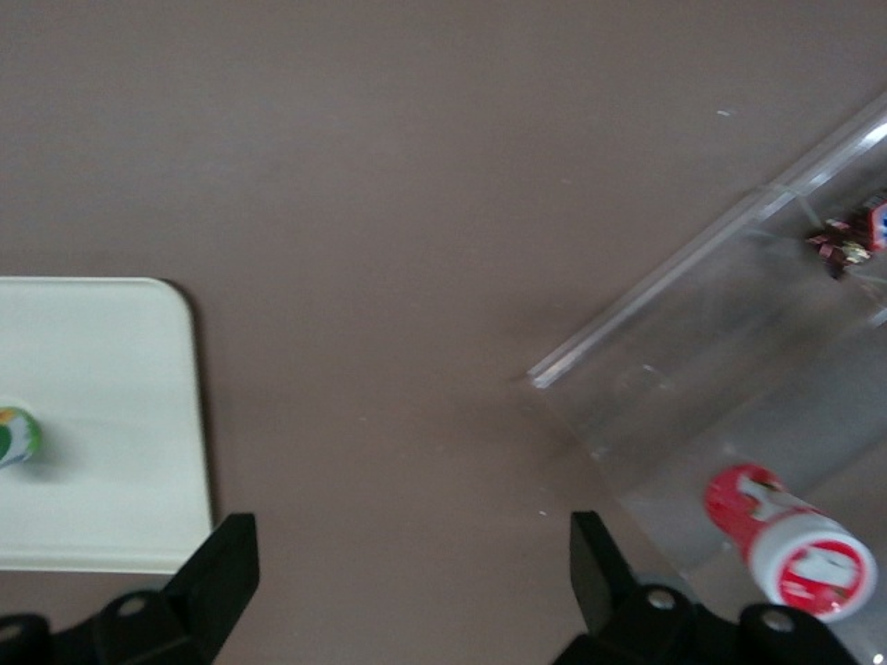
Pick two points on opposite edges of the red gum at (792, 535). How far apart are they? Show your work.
Actual size ≈ 5.4 cm
Edge pixels: (755, 584), (815, 507)
Size in pixels = √((815 - 755)² + (584 - 507)²) = 98 px
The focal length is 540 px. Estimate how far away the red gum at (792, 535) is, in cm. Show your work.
Distance = focal length × actual size / size in pixels = 540 × 5.4 / 98 = 29.8 cm
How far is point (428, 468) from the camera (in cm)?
45.8
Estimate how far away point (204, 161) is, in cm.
41.0
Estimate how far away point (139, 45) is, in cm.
39.4
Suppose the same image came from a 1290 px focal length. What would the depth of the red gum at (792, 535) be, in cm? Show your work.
Distance = focal length × actual size / size in pixels = 1290 × 5.4 / 98 = 71.1 cm
